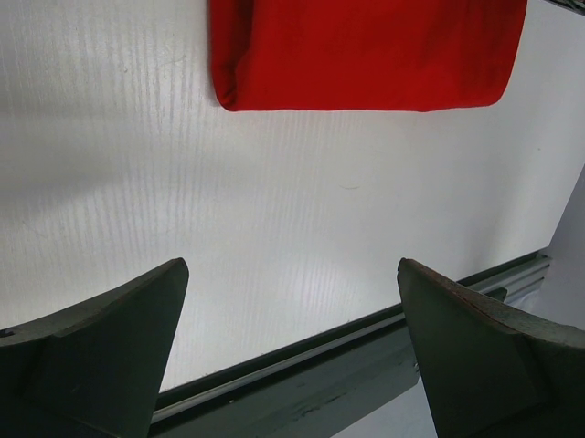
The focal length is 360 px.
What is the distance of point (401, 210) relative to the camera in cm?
33.6

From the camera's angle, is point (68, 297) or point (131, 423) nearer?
point (131, 423)

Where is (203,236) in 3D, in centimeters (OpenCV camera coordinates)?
(-5.4, 0.5, 22.6)

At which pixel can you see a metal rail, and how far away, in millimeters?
(366, 342), 397 millimeters

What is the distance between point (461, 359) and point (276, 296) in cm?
20.0

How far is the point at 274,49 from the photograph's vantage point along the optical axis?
0.182m

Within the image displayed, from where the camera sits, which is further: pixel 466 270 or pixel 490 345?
pixel 466 270

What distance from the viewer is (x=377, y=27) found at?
211 mm

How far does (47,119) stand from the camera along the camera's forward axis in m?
0.158

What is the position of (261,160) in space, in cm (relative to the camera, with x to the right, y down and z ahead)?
(-1.7, -4.4, 22.9)

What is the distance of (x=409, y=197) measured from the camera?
13.20 inches

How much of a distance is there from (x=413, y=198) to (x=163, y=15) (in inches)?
10.14

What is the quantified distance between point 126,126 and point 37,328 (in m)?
0.124

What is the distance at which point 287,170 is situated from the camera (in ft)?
0.798

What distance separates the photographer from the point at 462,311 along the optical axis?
91 mm

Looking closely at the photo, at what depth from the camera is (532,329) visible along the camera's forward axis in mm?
75

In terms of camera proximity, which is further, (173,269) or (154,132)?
(154,132)

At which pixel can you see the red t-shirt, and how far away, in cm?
[366, 50], 21.5 cm

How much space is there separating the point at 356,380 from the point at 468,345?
35.7 centimetres
